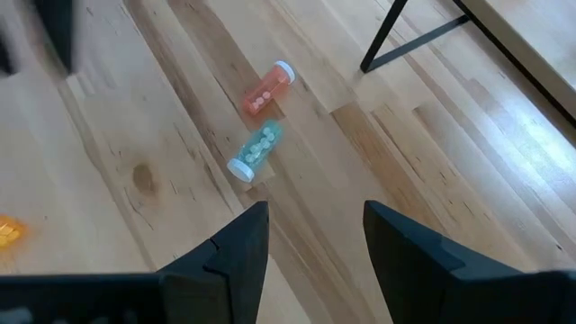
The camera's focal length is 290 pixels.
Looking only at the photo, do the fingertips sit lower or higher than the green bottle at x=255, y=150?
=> lower
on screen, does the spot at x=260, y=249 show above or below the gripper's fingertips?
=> below
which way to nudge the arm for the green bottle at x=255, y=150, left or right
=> left
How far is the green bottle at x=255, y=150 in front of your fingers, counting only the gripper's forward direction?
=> 17.1 cm
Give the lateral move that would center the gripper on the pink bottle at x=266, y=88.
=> 4.1 cm to the left
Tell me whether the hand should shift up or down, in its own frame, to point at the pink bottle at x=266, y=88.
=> up
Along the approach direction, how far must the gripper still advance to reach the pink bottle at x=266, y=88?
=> 23.2 cm
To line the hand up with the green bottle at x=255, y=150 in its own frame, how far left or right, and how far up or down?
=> 4.8 cm to the left, 3.1 cm down
